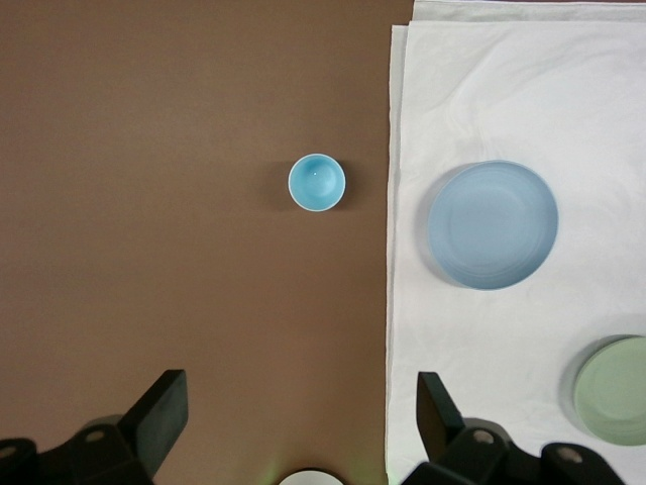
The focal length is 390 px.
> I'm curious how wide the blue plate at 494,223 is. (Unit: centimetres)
21.2 cm.
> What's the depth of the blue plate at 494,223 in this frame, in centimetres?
60.1 cm.
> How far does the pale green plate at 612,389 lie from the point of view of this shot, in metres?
0.652 m.
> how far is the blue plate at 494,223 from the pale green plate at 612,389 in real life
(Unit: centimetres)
35.7 cm.
